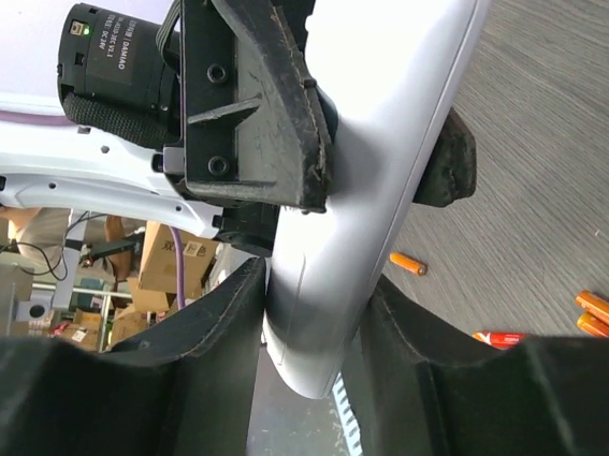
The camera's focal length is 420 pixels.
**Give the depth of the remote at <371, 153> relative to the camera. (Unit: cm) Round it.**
8cm

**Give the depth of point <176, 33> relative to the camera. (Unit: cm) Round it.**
20cm

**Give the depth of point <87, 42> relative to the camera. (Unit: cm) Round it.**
20cm

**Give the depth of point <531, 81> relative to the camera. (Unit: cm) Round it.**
30cm

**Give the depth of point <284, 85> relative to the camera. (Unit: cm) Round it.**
8cm

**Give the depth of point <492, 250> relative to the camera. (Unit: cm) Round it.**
30cm

